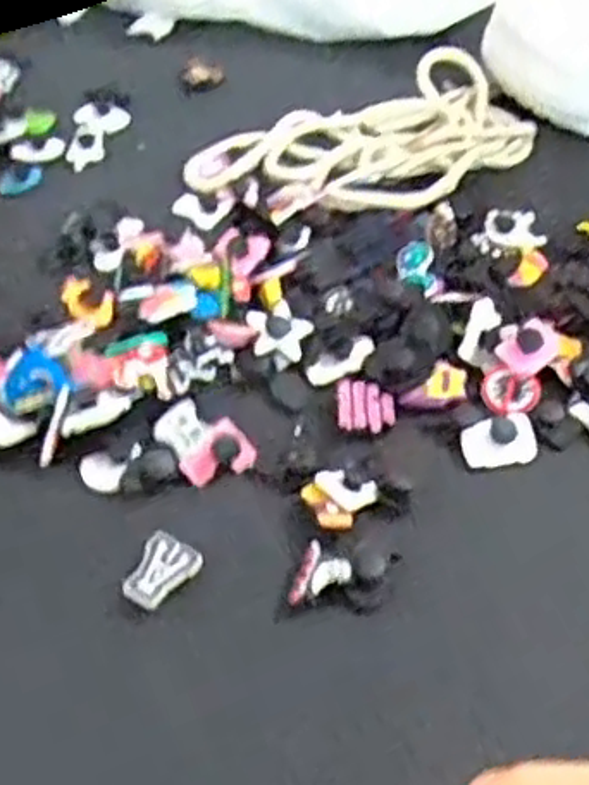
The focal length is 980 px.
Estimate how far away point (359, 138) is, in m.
0.515
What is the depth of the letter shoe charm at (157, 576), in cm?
34.9
